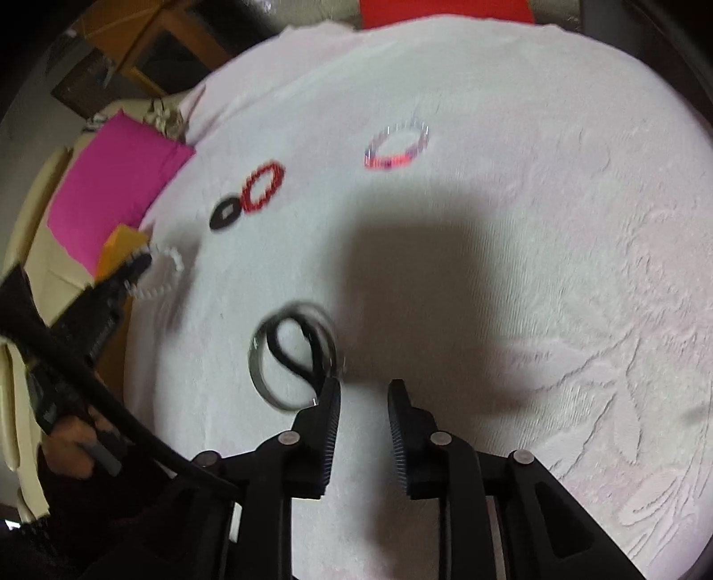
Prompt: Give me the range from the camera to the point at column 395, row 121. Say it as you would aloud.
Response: One hundred ninety millimetres.

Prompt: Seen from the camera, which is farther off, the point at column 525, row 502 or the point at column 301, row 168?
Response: The point at column 301, row 168.

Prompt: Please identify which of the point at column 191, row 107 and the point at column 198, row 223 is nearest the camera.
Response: The point at column 198, row 223.

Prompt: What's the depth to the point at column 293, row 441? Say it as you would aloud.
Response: Seventy-four millimetres.

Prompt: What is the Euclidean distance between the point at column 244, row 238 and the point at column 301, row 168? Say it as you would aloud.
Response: Eighty-two millimetres.

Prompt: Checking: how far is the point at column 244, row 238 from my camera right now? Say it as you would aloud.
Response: Two hundred twenty-eight millimetres.

